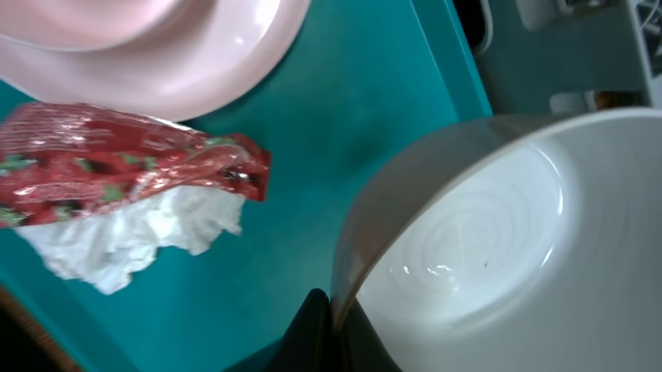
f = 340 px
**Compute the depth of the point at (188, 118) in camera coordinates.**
I'd say 17.9 cm.

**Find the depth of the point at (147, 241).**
Estimated at 19.3 cm.

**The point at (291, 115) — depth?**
About 20.7 cm.

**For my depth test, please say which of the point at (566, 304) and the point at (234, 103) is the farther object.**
The point at (234, 103), it's more distant.

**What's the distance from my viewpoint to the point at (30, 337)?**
Approximately 21.6 cm.

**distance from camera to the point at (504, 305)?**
The camera is 14.1 cm from the point at (504, 305).

